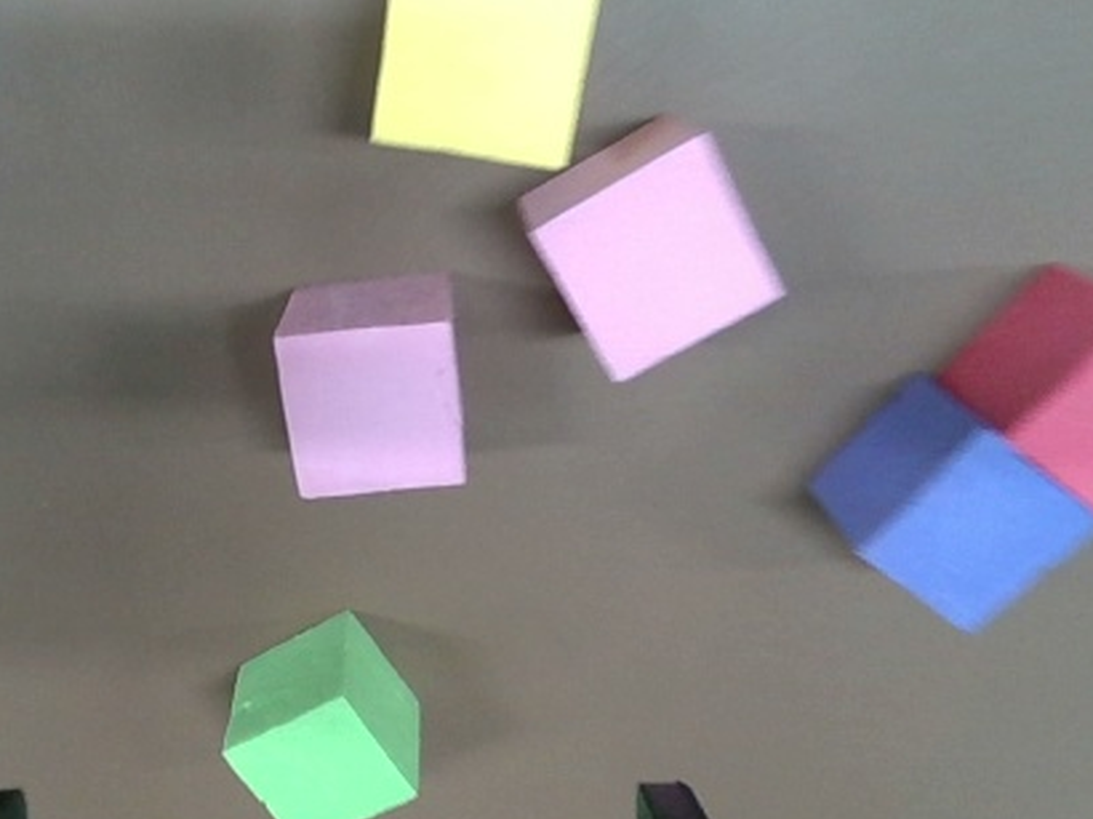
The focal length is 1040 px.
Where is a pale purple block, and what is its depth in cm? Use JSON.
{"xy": [363, 353], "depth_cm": 35.0}
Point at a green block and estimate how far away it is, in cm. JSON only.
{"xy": [323, 740], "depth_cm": 41.6}
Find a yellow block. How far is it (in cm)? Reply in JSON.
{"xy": [489, 22], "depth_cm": 30.3}
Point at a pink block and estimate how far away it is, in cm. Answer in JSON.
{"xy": [643, 236], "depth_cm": 32.6}
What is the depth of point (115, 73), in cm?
37.1
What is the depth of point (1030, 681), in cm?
45.5
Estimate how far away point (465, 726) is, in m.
0.483
